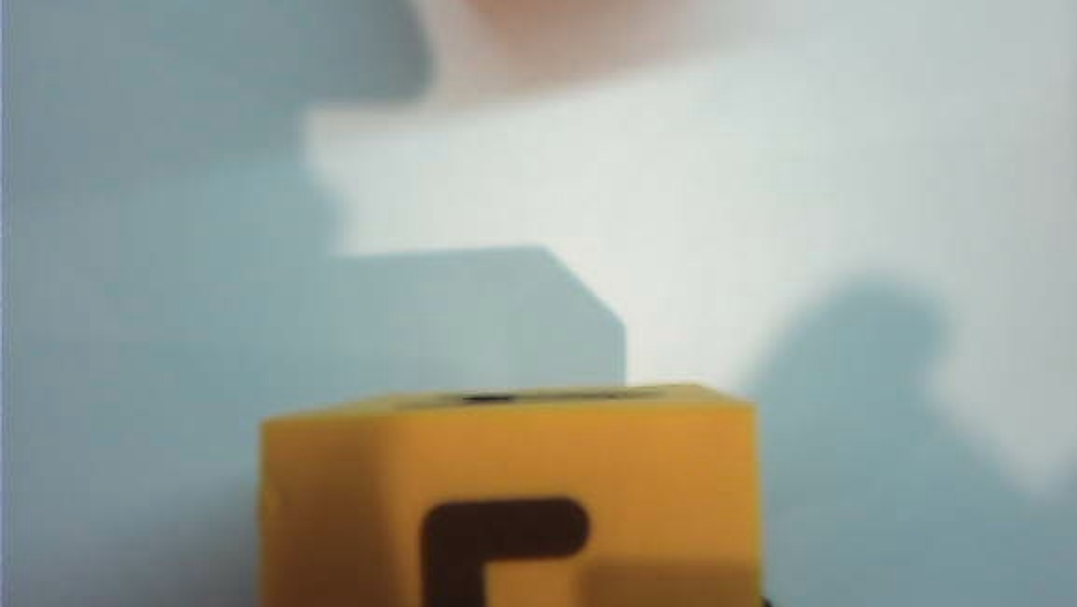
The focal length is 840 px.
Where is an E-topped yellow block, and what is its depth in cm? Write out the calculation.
Position in the image: (519, 551)
Endpoints: (262, 550), (760, 550)
Apparent size = 760 - 262 = 498 px
True size ≈ 4.5 cm
Depth = focal length × true size / apparent size = 840 × 4.5 / 498 = 7.6 cm
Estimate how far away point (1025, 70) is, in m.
0.170
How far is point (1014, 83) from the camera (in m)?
0.170
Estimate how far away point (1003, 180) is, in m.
0.171
